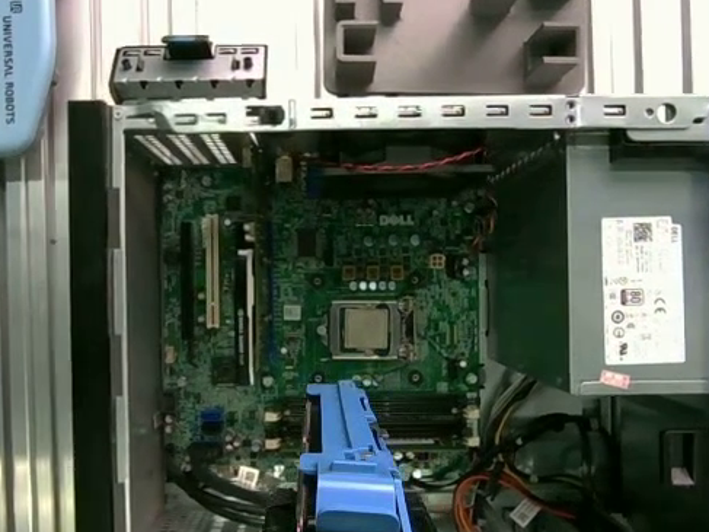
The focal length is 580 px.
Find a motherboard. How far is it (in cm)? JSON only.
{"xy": [297, 286], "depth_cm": 44.2}
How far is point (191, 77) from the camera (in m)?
0.32
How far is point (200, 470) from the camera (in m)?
0.39
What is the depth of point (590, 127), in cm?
28.8
